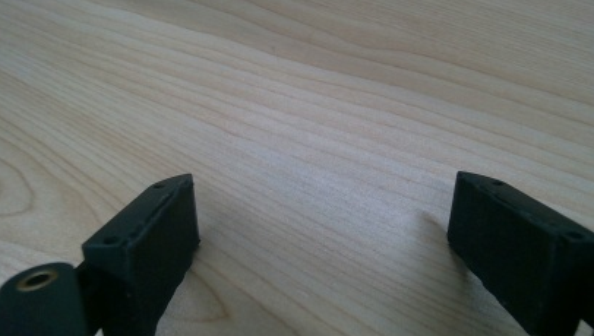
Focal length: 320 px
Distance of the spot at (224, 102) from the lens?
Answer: The spot at (224, 102) sits about 0.129 m away.
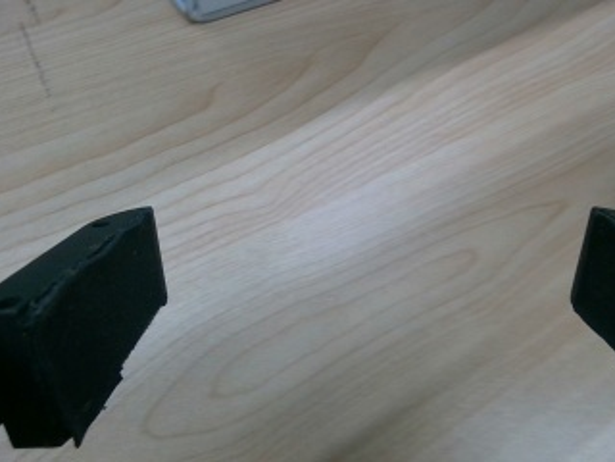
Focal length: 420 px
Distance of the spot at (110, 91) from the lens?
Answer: The spot at (110, 91) sits about 0.197 m away.
